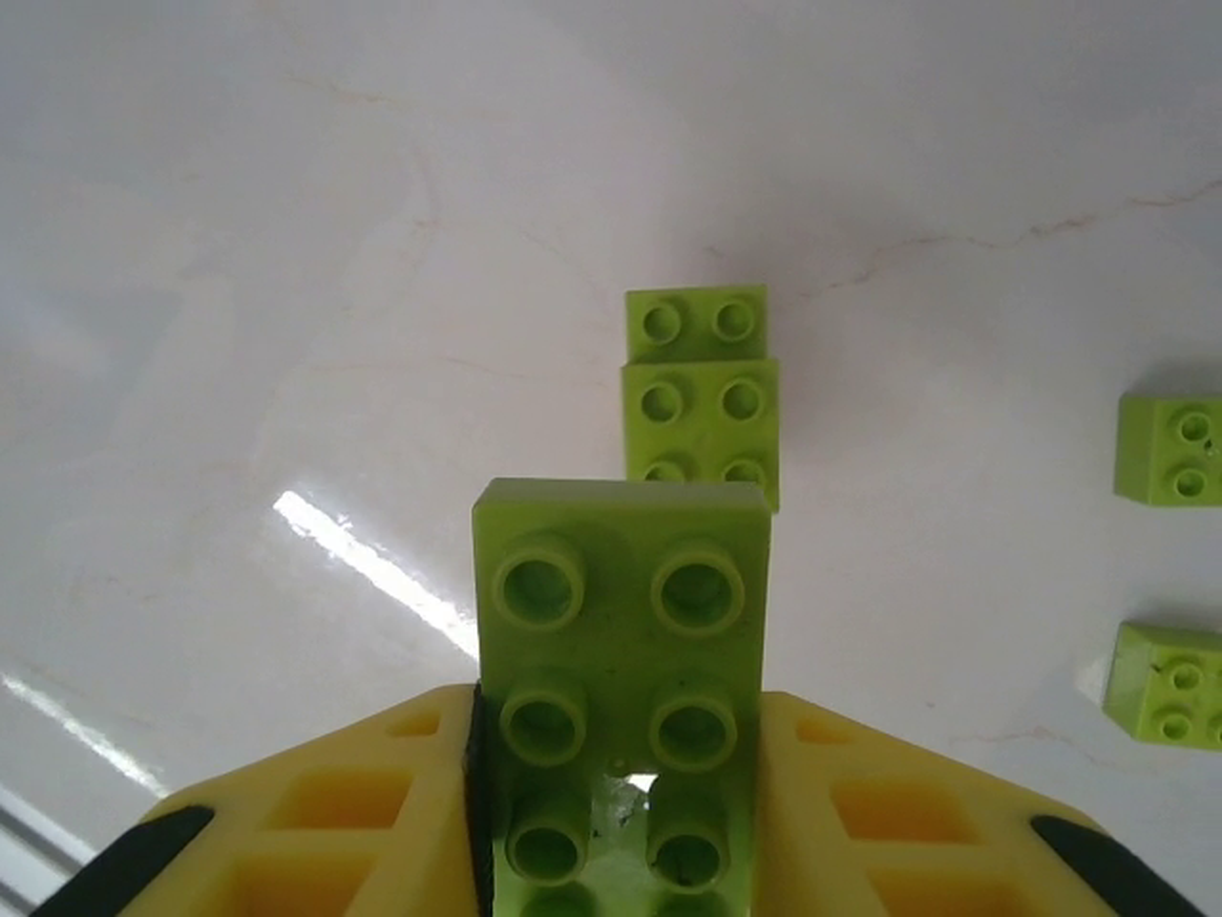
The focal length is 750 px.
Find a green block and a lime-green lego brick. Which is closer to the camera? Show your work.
Green block: pixel (621, 591), depth ≈ 8.0 cm
Lime-green lego brick: pixel (697, 323), depth ≈ 16.7 cm
Comparison: 8.0 < 16.7
Closer: green block
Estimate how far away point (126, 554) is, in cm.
27.6
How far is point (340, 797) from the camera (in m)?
0.071
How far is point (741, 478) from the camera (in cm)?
15.6
